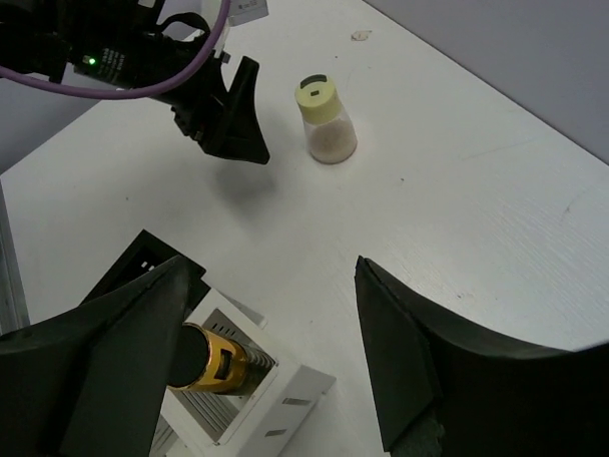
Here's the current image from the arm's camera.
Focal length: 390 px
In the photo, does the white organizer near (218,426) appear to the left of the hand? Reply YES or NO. YES
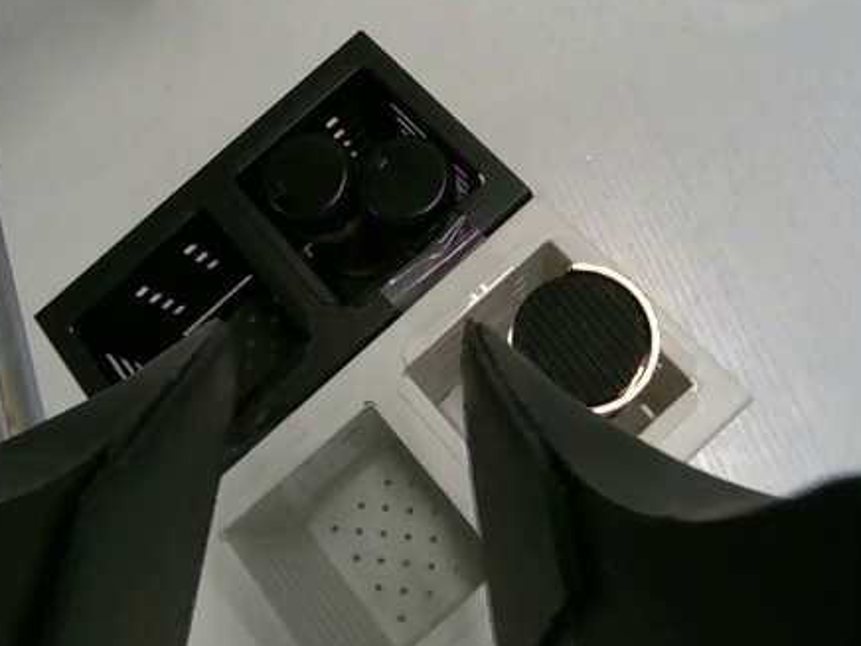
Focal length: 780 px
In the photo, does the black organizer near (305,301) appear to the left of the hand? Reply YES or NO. YES
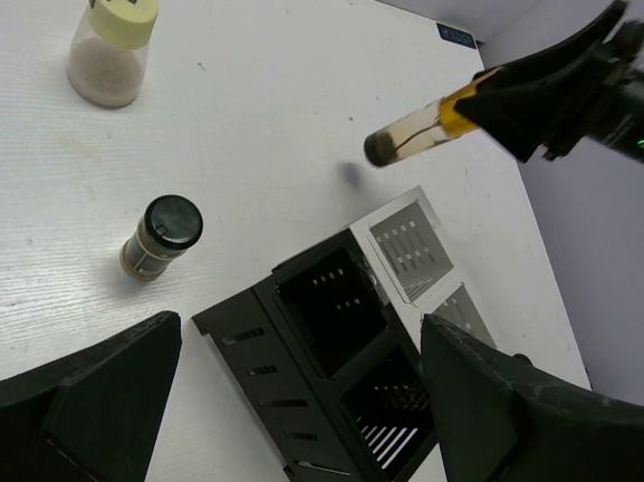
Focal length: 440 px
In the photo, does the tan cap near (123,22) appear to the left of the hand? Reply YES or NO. YES
